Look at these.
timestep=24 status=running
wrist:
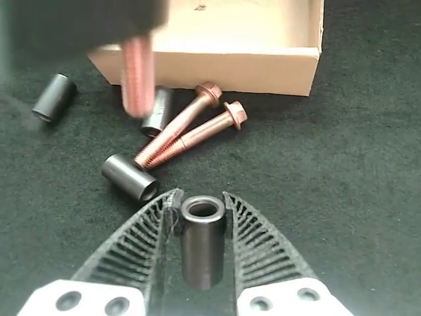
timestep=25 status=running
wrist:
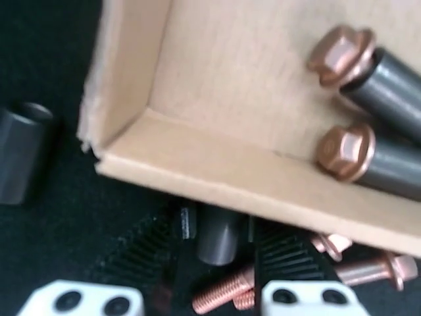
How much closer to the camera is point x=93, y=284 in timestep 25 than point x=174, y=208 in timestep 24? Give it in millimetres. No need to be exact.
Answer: 39 mm
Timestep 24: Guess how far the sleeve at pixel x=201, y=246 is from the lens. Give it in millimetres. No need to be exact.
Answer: 118 mm
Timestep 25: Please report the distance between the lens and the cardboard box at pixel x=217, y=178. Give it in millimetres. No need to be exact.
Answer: 95 mm
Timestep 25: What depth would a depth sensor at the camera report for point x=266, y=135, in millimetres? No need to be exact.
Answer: 130 mm
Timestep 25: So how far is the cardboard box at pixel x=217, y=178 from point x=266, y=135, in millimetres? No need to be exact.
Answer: 45 mm
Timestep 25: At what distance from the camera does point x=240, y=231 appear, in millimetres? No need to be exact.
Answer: 128 mm
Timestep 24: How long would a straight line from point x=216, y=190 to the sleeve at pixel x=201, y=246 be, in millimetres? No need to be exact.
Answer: 87 mm
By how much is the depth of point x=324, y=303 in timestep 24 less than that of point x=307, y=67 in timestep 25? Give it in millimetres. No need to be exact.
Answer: 46 mm
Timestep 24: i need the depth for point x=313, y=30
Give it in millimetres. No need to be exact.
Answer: 221 mm
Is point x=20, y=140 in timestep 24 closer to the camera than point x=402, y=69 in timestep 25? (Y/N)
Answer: N
